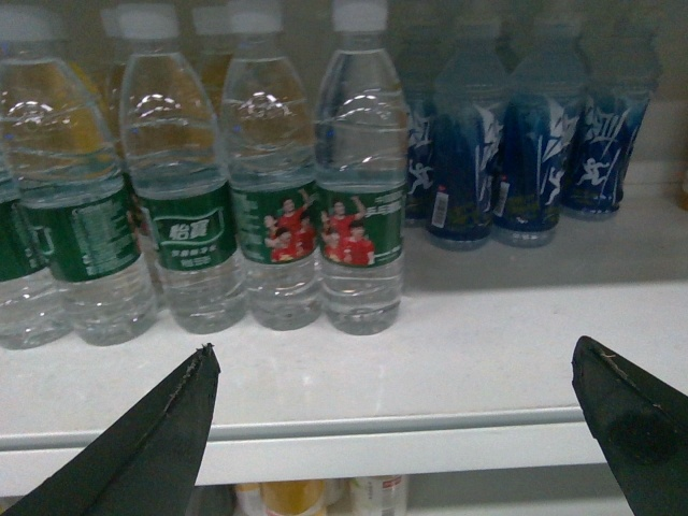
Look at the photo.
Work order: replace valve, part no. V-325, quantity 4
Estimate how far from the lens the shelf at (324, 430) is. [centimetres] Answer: 26.6
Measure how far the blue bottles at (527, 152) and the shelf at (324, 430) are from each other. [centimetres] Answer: 31.8
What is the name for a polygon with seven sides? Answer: A polygon with seven sides is called a heptagon.
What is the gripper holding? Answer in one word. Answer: Nothing
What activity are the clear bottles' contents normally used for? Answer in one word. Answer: Drinking
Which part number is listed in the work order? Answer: The part number listed is V-325.
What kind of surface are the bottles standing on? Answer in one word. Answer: Shelf
